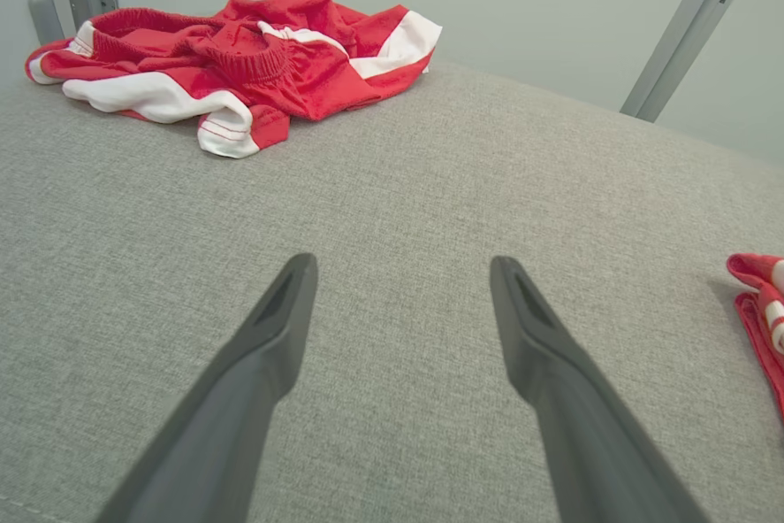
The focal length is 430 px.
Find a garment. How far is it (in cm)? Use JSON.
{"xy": [251, 66], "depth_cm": 25.9}
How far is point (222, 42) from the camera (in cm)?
30.6
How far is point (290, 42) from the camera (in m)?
0.303
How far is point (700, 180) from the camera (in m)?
0.348
